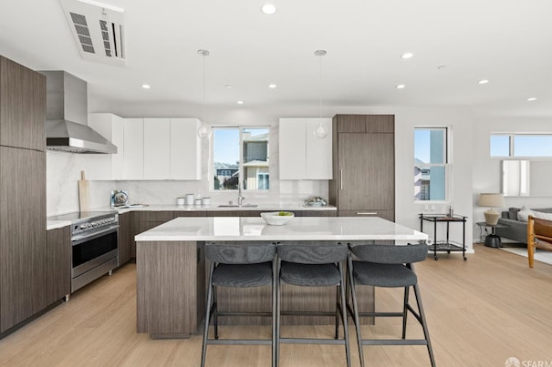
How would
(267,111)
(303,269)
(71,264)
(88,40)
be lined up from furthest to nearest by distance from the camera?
(267,111), (71,264), (88,40), (303,269)

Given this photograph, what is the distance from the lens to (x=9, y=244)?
2.58m

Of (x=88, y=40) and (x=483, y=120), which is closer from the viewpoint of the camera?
(x=88, y=40)

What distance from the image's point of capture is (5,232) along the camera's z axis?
254cm

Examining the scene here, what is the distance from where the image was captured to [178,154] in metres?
5.15

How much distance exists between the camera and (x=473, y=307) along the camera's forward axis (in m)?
3.25

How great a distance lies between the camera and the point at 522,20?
102 inches

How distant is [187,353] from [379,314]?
1536mm

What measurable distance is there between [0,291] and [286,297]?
2313mm

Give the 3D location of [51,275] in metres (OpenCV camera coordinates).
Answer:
(-2.22, 0.91, 3.09)

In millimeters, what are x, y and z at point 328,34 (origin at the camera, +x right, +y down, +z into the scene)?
(473, -1361, 2826)

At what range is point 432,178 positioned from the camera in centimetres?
581

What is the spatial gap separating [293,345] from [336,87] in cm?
340

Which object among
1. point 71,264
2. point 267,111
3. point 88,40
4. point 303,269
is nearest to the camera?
point 303,269

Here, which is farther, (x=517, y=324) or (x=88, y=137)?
(x=88, y=137)

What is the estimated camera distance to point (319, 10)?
96.0 inches

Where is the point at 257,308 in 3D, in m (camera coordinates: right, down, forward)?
(-0.16, 1.11, 2.80)

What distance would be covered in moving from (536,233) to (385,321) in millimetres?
3409

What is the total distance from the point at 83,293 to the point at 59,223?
0.96m

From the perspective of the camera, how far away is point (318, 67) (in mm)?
3676

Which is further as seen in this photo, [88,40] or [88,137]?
[88,137]

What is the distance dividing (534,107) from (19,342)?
25.9 feet

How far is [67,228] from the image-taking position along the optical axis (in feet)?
11.0
